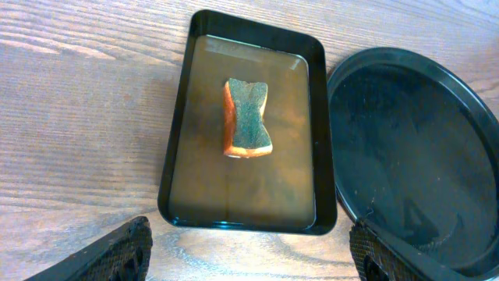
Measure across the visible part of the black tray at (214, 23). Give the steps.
Real size ≈ 27.1 cm
Edge pixels: (245, 229), (258, 23)
Apparent size = √((258 − 245)² + (229 − 23)²) = 206 px
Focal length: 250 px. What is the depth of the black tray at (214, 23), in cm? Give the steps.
Depth = focal length × real size ÷ apparent size = 250 × 27.1 ÷ 206 = 32.9 cm
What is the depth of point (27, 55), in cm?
28.8
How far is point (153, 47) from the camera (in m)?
0.33
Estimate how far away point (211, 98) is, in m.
0.33
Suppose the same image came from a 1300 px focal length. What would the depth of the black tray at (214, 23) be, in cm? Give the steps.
Depth = focal length × real size ÷ apparent size = 1300 × 27.1 ÷ 206 = 171.0 cm
